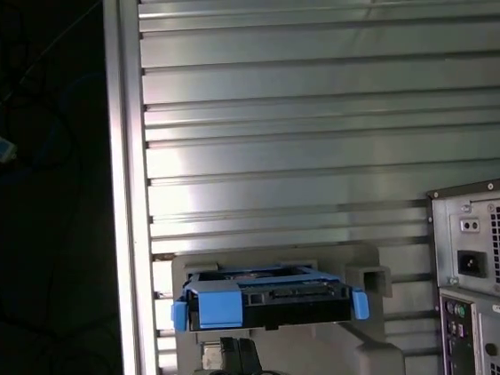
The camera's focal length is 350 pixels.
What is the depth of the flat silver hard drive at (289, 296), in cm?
20.9
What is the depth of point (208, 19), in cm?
37.9
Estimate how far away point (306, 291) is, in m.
0.219
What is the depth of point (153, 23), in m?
0.378
